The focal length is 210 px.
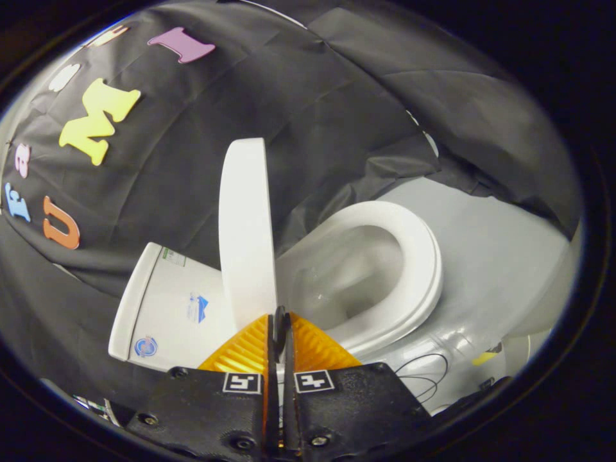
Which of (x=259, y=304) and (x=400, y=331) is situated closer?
(x=259, y=304)

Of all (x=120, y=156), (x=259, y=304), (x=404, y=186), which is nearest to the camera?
(x=259, y=304)

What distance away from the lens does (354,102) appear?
733 mm

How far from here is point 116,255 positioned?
0.73m

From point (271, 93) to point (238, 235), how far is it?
0.88 m

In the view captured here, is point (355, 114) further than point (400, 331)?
Yes

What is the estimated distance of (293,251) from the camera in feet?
1.65

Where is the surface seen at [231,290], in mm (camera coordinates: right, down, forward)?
(-50, 46, 126)

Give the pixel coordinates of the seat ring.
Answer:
(413, 269)

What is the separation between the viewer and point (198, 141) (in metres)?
0.67

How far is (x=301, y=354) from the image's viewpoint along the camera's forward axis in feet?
0.29

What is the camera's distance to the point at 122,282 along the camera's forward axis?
0.80m

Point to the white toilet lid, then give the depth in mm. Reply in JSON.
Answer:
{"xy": [245, 224], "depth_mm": 129}

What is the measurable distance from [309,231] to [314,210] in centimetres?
14.4

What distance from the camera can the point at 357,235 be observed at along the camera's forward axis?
45.8 cm

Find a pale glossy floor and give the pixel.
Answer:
(490, 244)

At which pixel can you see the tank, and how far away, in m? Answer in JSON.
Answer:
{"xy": [169, 311], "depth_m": 0.330}

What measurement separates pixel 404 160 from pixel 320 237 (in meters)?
0.75

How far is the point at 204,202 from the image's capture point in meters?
0.85

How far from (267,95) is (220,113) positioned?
8.79 inches

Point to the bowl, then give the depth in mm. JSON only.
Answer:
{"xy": [342, 276], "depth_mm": 544}

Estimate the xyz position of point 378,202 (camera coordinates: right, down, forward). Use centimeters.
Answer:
(15.7, -7.1, 43.5)
